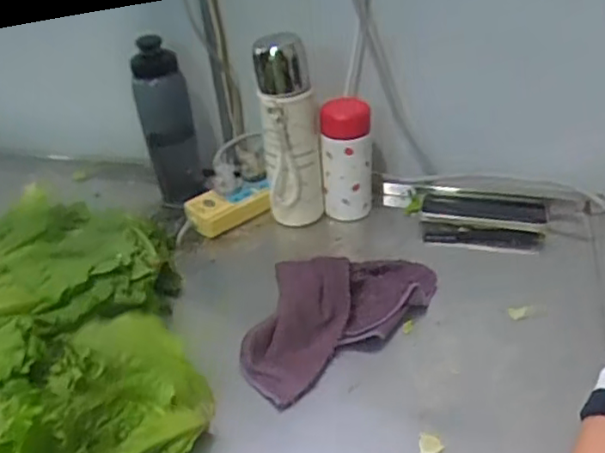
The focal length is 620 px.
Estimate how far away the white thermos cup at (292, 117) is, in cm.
82.1
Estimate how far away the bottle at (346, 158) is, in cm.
84.4
